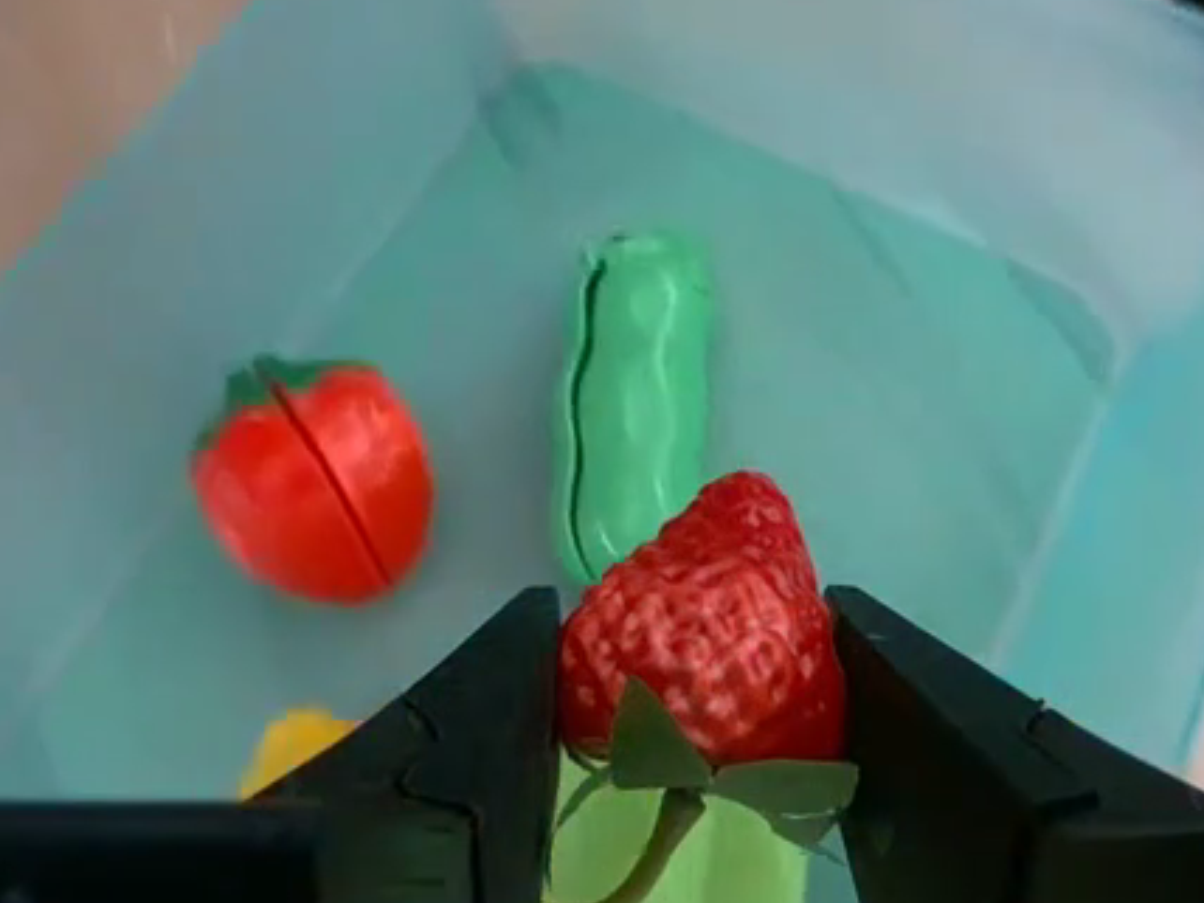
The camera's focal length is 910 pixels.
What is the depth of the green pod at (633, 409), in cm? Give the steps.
Real size ≈ 2.9 cm
Edge pixels: (559, 405), (708, 413)
Apparent size = sqrt((708 - 559)^2 + (413 - 405)^2) = 149 px
Depth = focal length * real size / apparent size = 910 * 2.9 / 149 = 17.7 cm
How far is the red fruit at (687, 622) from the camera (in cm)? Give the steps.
Real size ≈ 2.7 cm
Edge pixels: (564, 632), (828, 612)
Apparent size = sqrt((828 - 564)^2 + (632 - 612)^2) = 265 px
Depth = focal length * real size / apparent size = 910 * 2.7 / 265 = 9.3 cm
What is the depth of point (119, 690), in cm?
18.1
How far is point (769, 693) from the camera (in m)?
0.083
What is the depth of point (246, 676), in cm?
18.3
